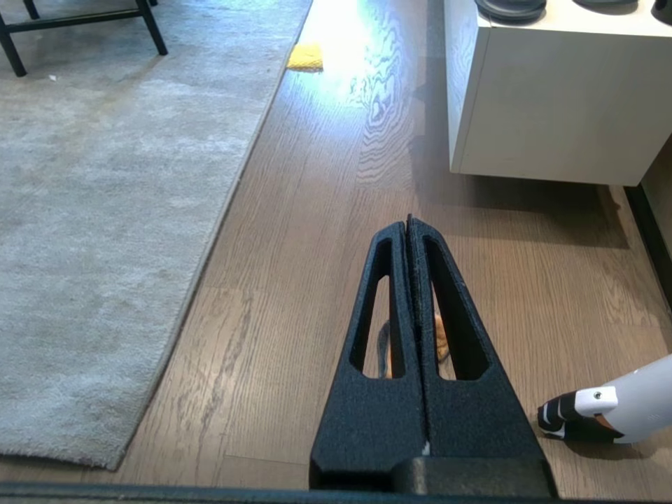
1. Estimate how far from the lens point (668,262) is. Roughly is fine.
828 millimetres.
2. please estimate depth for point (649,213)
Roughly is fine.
908 millimetres.
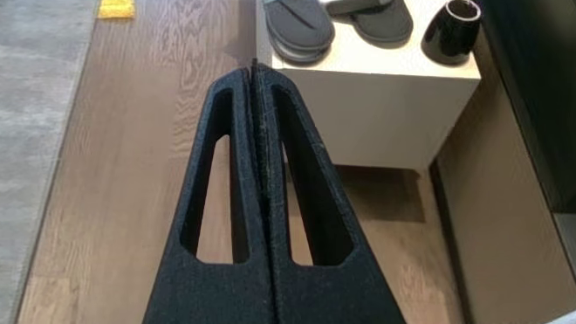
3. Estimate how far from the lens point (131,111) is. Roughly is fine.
1419 millimetres.
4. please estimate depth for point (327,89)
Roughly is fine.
1089 millimetres.
